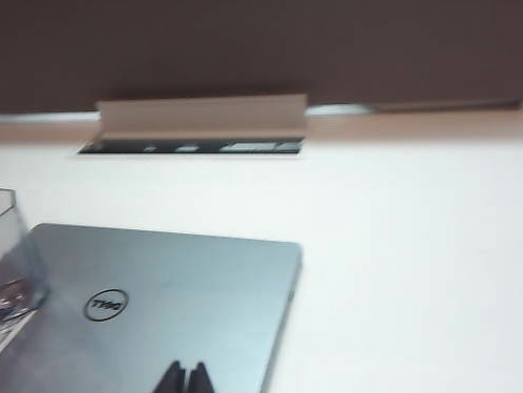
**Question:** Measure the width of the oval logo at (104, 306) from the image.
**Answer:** About 4.0cm across.

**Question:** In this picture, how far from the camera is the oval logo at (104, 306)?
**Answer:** Close to 43.9cm.

